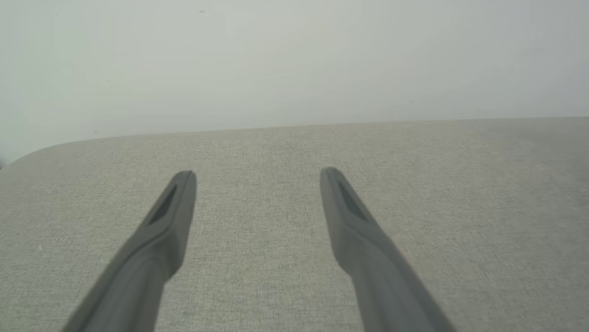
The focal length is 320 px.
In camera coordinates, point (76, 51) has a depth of 57.8 centimetres.
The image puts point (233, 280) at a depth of 23.7 centimetres.
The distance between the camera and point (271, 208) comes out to 30.5 centimetres.
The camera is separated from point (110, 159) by 40.8 centimetres.
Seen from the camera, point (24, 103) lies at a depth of 62.6 centimetres.
